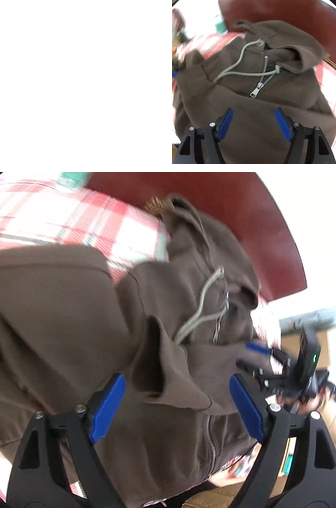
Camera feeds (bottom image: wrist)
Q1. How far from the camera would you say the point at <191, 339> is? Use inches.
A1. 9.8 in.

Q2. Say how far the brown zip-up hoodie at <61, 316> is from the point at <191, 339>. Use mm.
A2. 189 mm.

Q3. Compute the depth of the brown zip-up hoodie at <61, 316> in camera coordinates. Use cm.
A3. 14.6 cm.

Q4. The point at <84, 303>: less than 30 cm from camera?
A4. Yes.

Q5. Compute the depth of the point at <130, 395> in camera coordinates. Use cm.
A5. 18.8 cm.

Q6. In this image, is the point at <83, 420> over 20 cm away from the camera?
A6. No.

